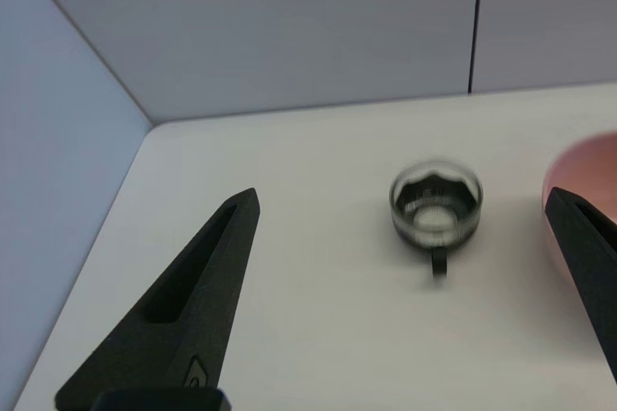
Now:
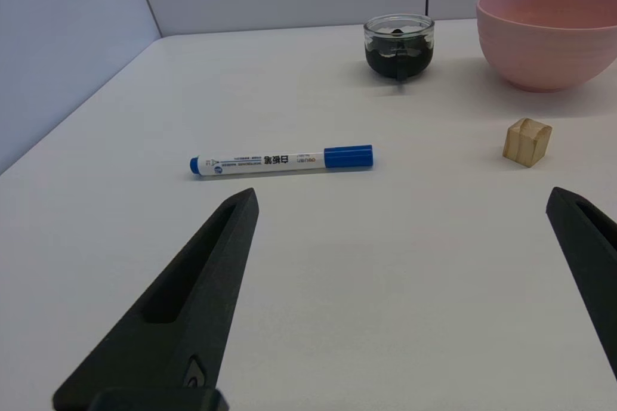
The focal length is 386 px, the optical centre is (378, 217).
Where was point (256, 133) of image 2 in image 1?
[267, 368]
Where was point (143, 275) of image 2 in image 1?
out of view
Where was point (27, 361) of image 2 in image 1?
out of view
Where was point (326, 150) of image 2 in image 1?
out of view
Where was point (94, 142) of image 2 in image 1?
hidden
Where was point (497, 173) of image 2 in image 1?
out of view
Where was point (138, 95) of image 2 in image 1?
[133, 265]
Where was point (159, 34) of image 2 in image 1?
[150, 123]
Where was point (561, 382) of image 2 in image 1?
out of view
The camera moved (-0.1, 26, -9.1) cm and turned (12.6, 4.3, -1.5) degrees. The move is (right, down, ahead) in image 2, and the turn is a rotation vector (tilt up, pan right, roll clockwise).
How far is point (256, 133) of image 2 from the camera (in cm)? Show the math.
Same point in image 1: (267, 368)
Lens distortion: small
With the camera's turn undone = (267, 368) rotated by (-12.6, -4.3, 1.5) degrees = (213, 479)
Disparity in y = 479 - 133 = 346 px
Pixels from centre = 479 - 217 = 262 px
Depth = (focal length * move down - pixels from centre * move ahead) / disparity = (386 * 26 - 262 * (-9.1)) / 346 = (10036 - (-2384.2)) / 346 = 12420.2 / 346 = 35.9 cm
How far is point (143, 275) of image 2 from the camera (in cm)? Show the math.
Same point in image 1: out of view, so can't triangulate
Depth by eye ≈ 23.5 cm
